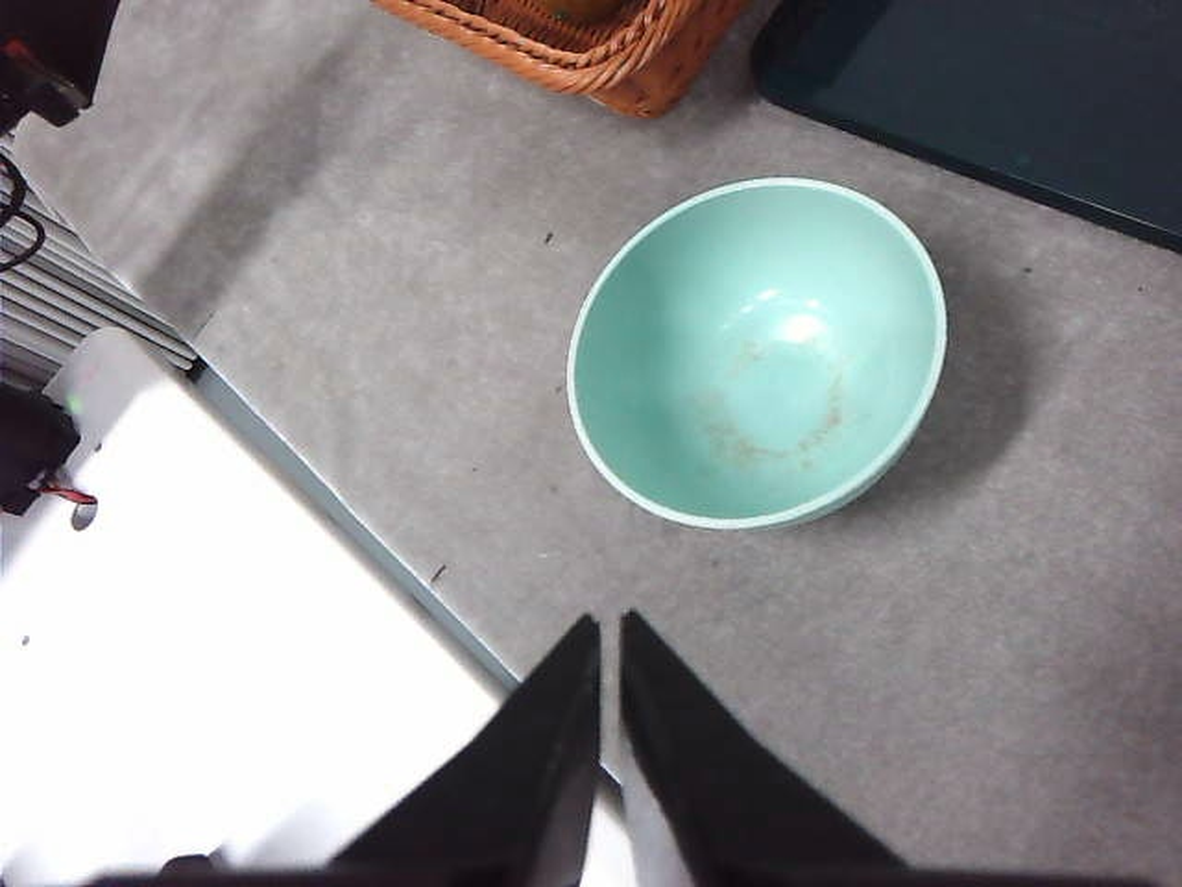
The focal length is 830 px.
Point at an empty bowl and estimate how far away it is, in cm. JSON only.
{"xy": [758, 352], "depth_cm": 31.6}
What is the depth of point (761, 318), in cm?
31.3
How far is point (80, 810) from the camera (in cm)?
38.0
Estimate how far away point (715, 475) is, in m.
0.302
